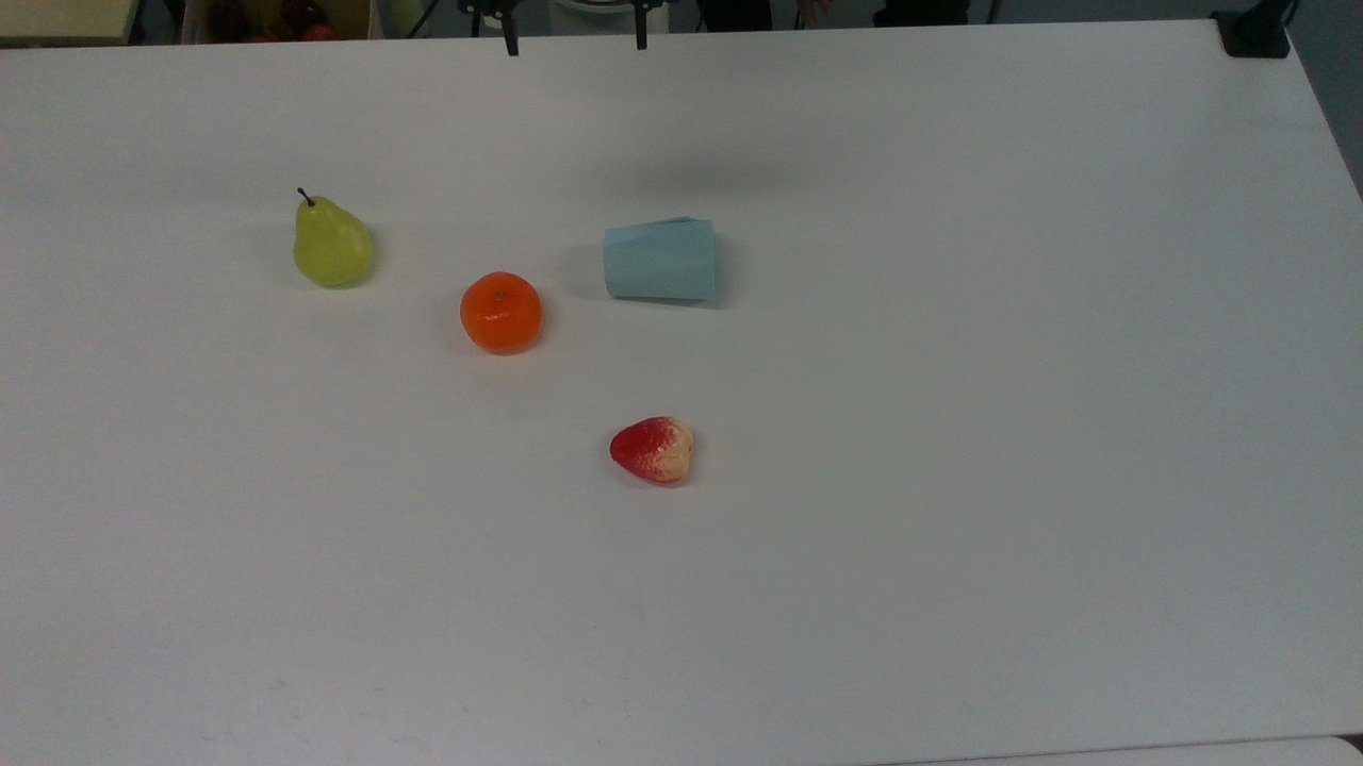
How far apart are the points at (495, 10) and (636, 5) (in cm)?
9.6
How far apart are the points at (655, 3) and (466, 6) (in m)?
0.128
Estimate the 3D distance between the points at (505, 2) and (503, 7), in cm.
0.6
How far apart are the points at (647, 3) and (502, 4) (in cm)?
9.9
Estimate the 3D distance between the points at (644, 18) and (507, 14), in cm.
9.6
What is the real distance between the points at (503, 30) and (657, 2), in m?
0.110
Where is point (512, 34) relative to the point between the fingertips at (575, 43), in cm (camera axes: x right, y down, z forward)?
-4.3, 0.0, -1.6
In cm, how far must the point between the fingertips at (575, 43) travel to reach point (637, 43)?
4.7
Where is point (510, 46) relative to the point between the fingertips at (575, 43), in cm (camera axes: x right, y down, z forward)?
-4.5, 0.8, -1.6
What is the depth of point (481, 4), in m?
0.649
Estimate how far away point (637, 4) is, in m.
0.651
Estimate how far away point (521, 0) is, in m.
0.635
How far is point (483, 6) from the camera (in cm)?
65.1
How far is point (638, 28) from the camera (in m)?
0.672
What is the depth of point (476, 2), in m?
0.640
